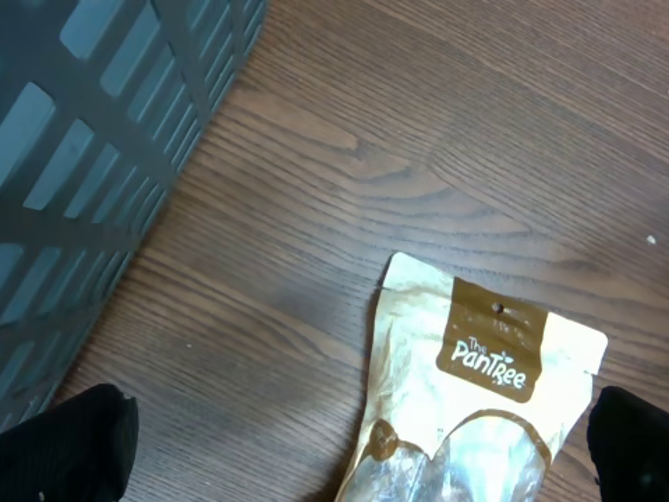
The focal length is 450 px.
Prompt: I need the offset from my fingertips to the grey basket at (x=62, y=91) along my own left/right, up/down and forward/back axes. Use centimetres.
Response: 7.1 centimetres to the left; 5.9 centimetres up; 4.8 centimetres forward

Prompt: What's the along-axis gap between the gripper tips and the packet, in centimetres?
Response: Approximately 14.8 centimetres

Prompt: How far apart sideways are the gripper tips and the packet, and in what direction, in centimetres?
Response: 8.6 centimetres to the right

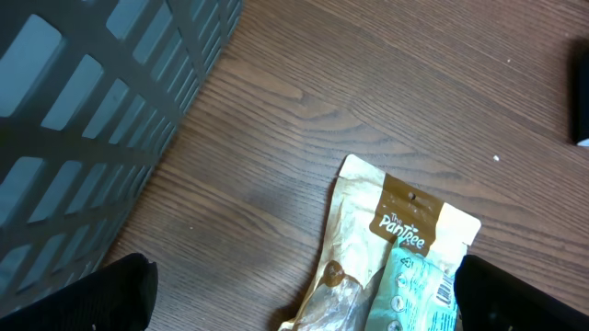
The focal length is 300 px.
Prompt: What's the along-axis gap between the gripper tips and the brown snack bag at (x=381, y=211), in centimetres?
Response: Approximately 16.3 centimetres

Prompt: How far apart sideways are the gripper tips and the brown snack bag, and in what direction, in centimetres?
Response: 8.0 centimetres to the right

